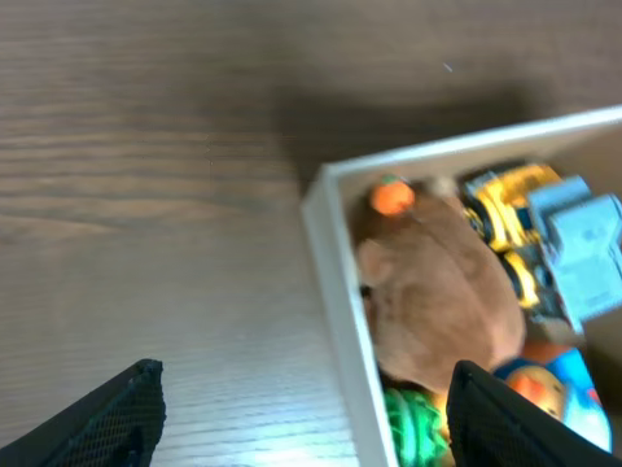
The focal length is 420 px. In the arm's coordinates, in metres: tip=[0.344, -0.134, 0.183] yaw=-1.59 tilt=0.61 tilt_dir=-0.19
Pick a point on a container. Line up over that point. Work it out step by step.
Container: pixel (612, 144)
Going straight down, the gripper lands at: (262, 326)
Gap right in the picture ≈ 0.197 m
Gap up in the picture ≈ 0.109 m
Picture right, in the arm's axes = (cos(yaw), sin(yaw)) = (cos(-1.59), sin(-1.59)) = (-0.019, -1.000)
Picture up, in the arm's axes = (-sin(yaw), cos(yaw)) = (1.000, -0.019)
Move = gap right × picture right + gap up × picture up = 0.197 × (-0.019, -1.000) + 0.109 × (1.000, -0.019) = (0.105, -0.199) m
Goal = tip + move = (0.344, -0.134) + (0.105, -0.199) = (0.449, -0.333) m
Distance to move = √(0.105² + (-0.199)²) = 0.225 m
Lined up to begin with (within 0.02 m)? 0.225 ≥ 0.02, so no
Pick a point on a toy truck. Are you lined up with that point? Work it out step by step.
Toy truck: pixel (553, 227)
Going straight down, the gripper lands at: (262, 326)
Gap right in the picture ≈ 0.154 m
Gap up in the picture ≈ 0.058 m
Picture right, in the arm's axes = (cos(yaw), sin(yaw)) = (cos(-1.59), sin(-1.59)) = (-0.019, -1.000)
Picture up, in the arm's axes = (-sin(yaw), cos(yaw)) = (1.000, -0.019)
Move = gap right × picture right + gap up × picture up = 0.154 × (-0.019, -1.000) + 0.058 × (1.000, -0.019) = (0.055, -0.155) m
Goal = tip + move = (0.344, -0.134) + (0.055, -0.155) = (0.399, -0.289) m
Distance to move = √(0.055² + (-0.155)²) = 0.164 m
Lined up (within 0.02 m)? 0.164 ≥ 0.02, so no
